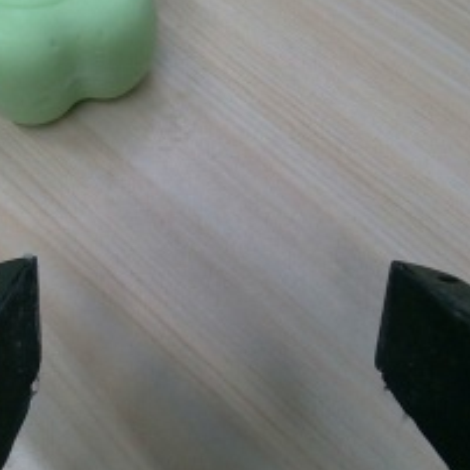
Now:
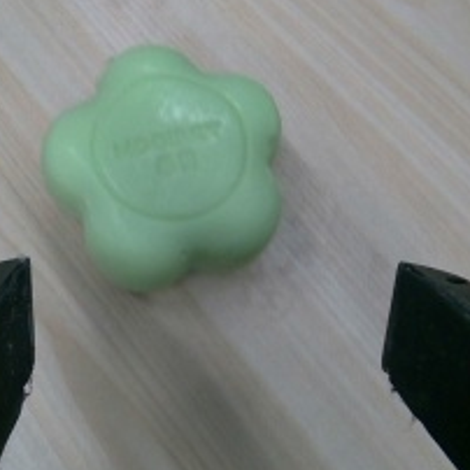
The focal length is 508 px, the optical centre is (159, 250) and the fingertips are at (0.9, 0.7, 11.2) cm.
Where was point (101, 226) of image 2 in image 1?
out of view
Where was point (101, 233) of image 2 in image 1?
out of view
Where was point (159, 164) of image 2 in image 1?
out of view
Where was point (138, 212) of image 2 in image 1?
out of view
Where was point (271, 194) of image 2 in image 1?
out of view
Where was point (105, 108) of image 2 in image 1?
out of view
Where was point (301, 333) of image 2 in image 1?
[209, 150]
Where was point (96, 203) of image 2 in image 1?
out of view
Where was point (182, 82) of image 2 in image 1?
out of view
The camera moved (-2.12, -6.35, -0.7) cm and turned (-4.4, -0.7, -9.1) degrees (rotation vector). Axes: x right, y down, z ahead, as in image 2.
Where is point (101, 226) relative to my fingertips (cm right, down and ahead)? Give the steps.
In image 1: out of view, so can't triangulate
Depth ≈ 12.4 cm
Right of the camera = (x − centre x) × depth / focal length = (101 − 159) × 12.4 / 508 = -1.4 cm
Down from the camera = (y − centre y) × depth / focal length = (226 − 250) × 12.4 / 508 = -0.6 cm
Offset = (right, down, depth) − fingertips = (-1.4, -0.6, 12.4) − (0.9, 0.7, 11.2) = (-2.3, -1.3, 1.2) cm
Between the fingers? maybe
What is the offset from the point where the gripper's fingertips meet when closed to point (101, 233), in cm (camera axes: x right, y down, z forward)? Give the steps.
In image 1: out of view, so can't triangulate
Depth ≈ 12.4 cm
Right of the camera = (x − centre x) × depth / focal length = (101 − 159) × 12.4 / 508 = -1.4 cm
Down from the camera = (y − centre y) × depth / focal length = (233 − 250) × 12.4 / 508 = -0.4 cm
Offset = (right, down, depth) − fingertips = (-1.4, -0.4, 12.4) − (0.9, 0.7, 11.2) = (-2.3, -1.1, 1.2) cm
Between the fingers? maybe
